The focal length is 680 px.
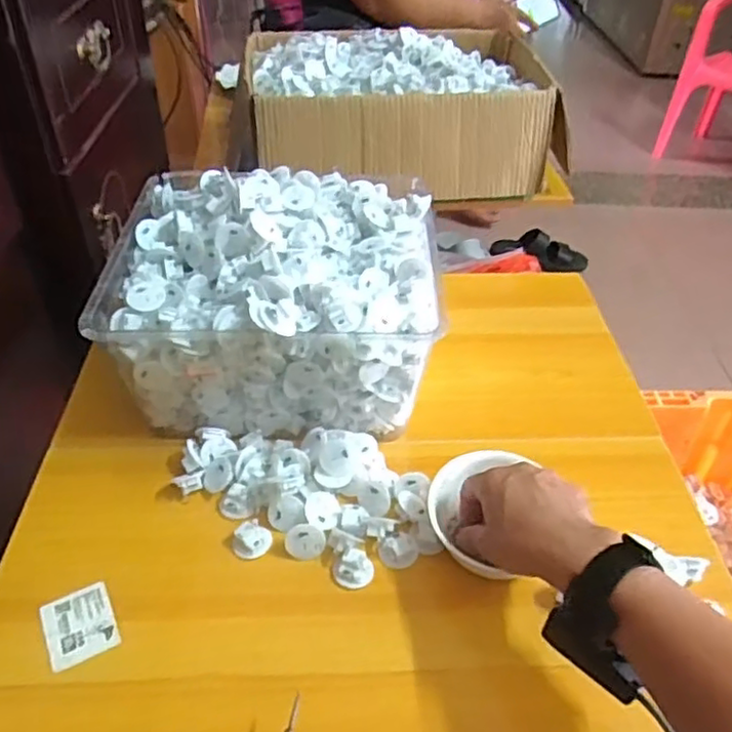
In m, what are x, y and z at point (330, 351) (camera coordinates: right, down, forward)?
(-0.030, -0.013, 0.573)

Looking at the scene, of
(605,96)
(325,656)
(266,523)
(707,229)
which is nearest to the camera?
(325,656)

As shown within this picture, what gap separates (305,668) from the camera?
495 mm

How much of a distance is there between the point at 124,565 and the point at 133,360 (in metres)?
0.17

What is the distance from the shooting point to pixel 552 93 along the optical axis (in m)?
0.89

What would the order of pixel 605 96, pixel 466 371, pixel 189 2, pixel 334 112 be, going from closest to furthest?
pixel 466 371 < pixel 334 112 < pixel 189 2 < pixel 605 96

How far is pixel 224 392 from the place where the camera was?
0.61m

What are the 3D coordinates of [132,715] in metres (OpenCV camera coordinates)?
(-0.164, 0.245, 0.474)

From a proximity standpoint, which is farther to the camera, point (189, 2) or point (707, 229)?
point (707, 229)

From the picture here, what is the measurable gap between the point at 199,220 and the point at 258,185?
0.07 meters

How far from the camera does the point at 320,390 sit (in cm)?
60.7

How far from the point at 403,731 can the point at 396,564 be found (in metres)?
0.12

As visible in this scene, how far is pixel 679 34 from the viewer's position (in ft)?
7.43

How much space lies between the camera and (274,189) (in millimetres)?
682

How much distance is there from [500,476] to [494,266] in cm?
99.1

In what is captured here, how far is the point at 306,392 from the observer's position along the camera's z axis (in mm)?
610

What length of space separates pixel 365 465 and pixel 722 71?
181.1cm

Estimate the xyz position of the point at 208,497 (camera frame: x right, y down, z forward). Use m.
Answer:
(-0.140, 0.117, 0.602)

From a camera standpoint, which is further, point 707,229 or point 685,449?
point 707,229

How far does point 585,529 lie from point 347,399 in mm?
246

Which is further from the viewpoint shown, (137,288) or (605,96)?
(605,96)

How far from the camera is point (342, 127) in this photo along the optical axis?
879mm

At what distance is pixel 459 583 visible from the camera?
1.863 feet
